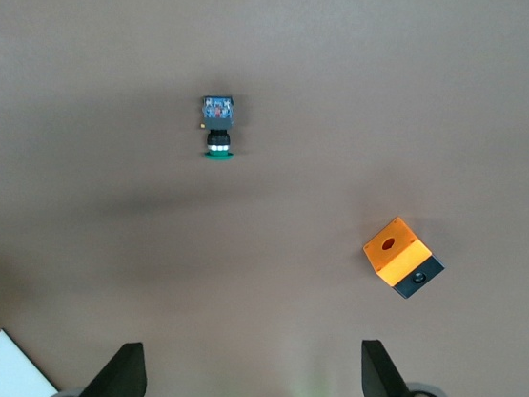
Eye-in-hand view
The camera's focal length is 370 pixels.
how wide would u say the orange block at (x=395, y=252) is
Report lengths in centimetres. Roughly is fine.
7 cm
